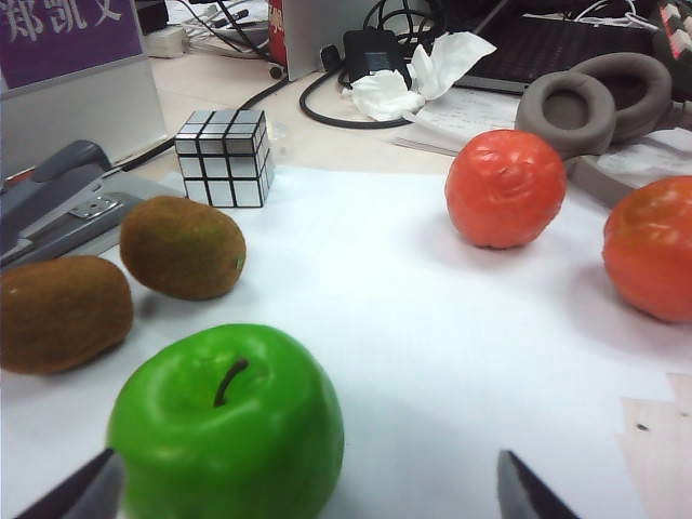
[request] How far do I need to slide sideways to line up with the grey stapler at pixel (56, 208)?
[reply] 7.5 inches to the left
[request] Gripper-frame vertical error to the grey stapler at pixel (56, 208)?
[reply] 1.9 inches down
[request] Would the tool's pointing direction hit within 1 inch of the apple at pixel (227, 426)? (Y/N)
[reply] N
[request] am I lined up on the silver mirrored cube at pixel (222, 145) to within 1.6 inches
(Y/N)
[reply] N
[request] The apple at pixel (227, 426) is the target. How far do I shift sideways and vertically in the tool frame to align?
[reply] 1.2 inches to the left, 1.5 inches down
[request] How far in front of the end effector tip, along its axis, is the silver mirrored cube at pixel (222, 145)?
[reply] 11.3 inches
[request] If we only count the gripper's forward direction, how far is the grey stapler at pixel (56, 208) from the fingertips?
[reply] 9.3 inches
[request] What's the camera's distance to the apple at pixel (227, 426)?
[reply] 5.9 inches
